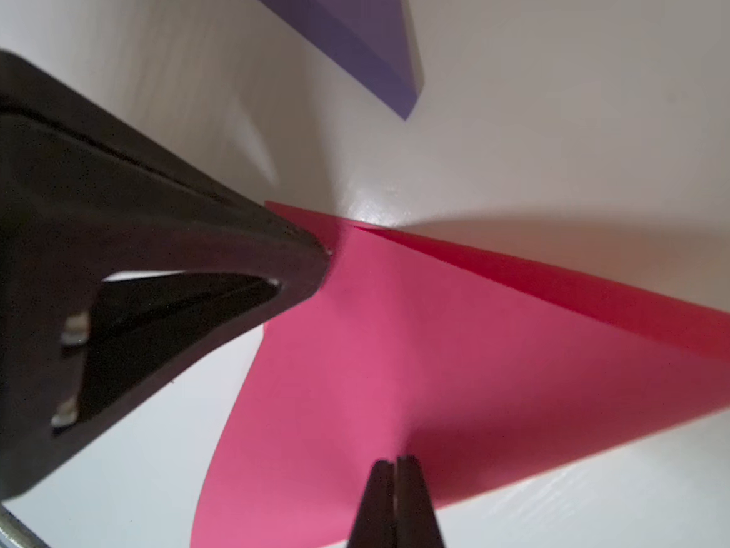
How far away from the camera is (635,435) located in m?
0.11

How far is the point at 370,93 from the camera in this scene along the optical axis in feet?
0.34

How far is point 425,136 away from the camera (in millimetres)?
104

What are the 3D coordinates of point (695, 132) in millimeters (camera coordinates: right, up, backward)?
(72, 29, -86)

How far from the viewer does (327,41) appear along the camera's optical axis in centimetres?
10.4

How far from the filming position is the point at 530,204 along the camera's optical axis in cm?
10.2

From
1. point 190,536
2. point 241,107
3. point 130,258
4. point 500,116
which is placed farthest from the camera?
point 190,536

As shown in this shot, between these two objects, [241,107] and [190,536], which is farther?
[190,536]

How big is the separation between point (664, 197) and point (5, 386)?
0.13 meters

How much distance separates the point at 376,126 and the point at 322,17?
2.8 centimetres

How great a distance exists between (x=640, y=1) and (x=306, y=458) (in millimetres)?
149

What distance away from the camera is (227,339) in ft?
0.35

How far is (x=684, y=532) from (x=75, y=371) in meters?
0.16

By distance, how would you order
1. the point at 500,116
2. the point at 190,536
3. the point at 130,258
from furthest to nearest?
the point at 190,536 > the point at 500,116 > the point at 130,258

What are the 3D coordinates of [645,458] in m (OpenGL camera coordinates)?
(0.079, -0.048, -0.116)

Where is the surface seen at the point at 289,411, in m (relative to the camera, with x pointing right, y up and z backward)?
(-0.025, -0.042, -0.144)

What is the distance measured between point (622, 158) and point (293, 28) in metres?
0.09

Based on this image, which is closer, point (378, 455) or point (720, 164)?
point (720, 164)

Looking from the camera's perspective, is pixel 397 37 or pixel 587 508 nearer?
pixel 397 37

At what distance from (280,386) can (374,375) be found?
3.6cm

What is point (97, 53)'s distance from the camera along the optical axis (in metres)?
0.13

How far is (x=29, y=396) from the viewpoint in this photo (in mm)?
69

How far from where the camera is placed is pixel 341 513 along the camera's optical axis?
14.1 cm
